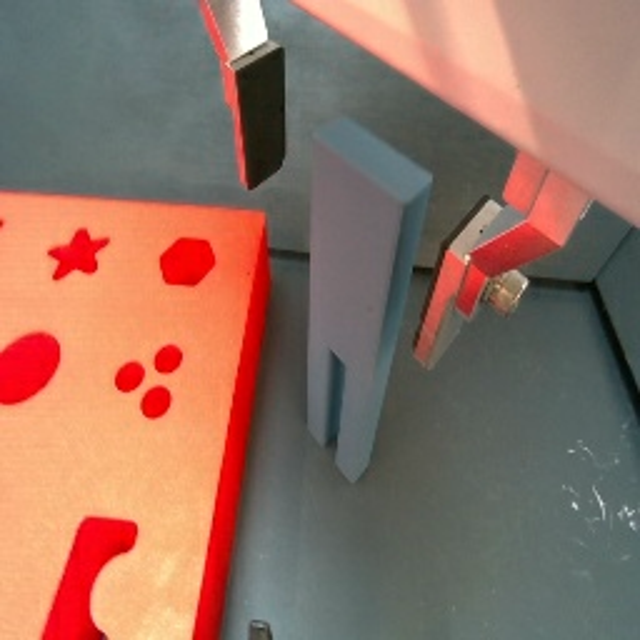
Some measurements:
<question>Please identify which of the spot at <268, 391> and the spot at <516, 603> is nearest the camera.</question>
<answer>the spot at <516, 603></answer>
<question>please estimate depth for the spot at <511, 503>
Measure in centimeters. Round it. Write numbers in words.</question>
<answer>twenty-two centimetres</answer>
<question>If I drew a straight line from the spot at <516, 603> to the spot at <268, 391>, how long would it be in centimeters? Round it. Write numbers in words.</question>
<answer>sixteen centimetres</answer>
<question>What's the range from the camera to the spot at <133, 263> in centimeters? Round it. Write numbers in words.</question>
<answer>twenty-four centimetres</answer>
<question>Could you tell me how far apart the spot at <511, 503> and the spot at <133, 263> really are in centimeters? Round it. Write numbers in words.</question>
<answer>twenty-five centimetres</answer>
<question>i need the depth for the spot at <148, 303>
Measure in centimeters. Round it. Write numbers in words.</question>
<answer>twenty-three centimetres</answer>
